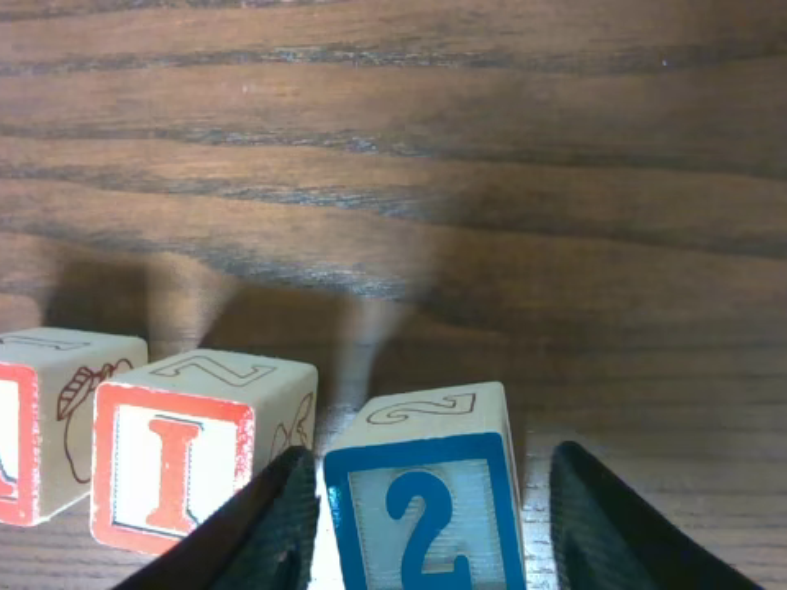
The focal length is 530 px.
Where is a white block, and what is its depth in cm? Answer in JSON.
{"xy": [204, 415], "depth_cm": 8.8}
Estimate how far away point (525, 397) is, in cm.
11.0
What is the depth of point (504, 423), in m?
0.087
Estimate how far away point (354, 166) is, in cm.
11.1
